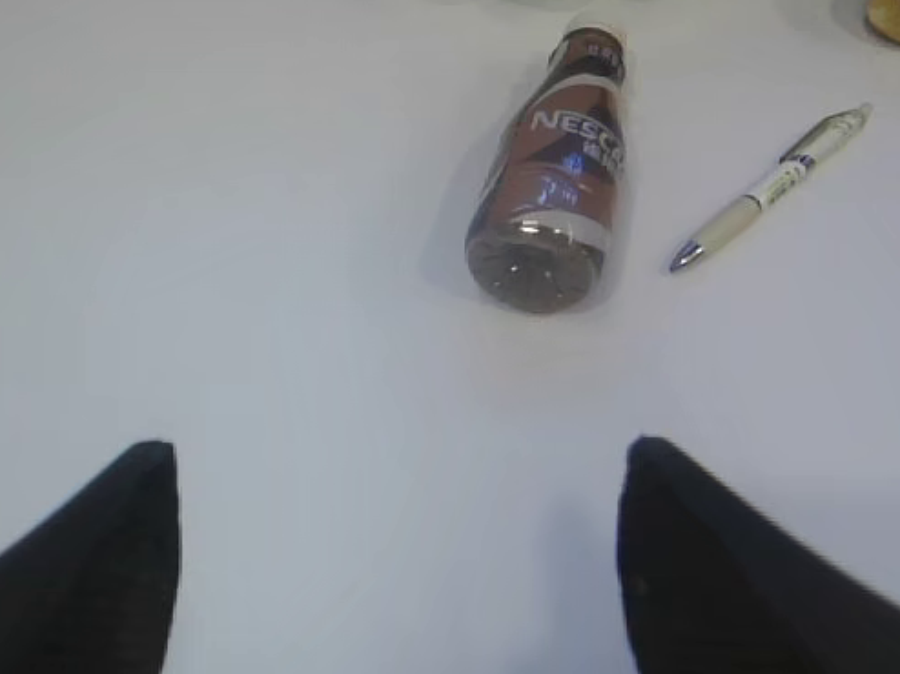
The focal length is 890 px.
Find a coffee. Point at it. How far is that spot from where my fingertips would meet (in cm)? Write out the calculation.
Where the fingertips would meet: at (399, 502), depth: about 12.0 cm
Coffee: at (551, 170), depth: about 37.0 cm
Forward = object depth - fingertip depth = 37.0 - 12.0 = 25.0 cm
Right of the fingertips: about 6.7 cm
Down from the fingertips: about -7.1 cm
Distance = sqrt(forward^2 + right^2 + down^2) = sqrt(25.0^2 + 6.7^2 + (-7.1)^2) = 26.8 cm
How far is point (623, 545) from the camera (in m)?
0.116
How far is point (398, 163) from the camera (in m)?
0.456
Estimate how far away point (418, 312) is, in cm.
40.1
